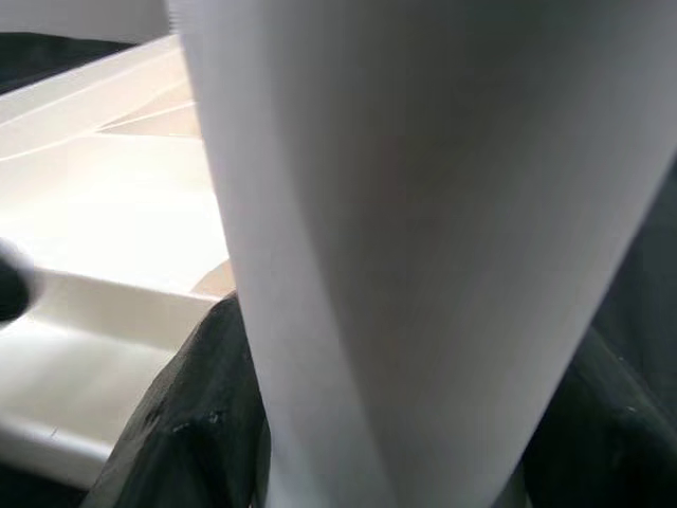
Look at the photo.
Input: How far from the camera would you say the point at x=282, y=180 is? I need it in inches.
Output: 2.0 inches, roughly.
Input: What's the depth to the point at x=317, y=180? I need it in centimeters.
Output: Somewhere near 4.8 centimeters.
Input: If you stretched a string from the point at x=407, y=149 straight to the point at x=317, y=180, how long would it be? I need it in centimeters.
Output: Roughly 1.1 centimeters.
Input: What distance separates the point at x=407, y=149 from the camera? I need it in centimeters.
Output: 4.5 centimeters or so.
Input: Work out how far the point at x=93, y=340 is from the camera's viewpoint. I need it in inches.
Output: About 7.2 inches from the camera.
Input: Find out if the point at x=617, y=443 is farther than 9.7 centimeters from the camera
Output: no
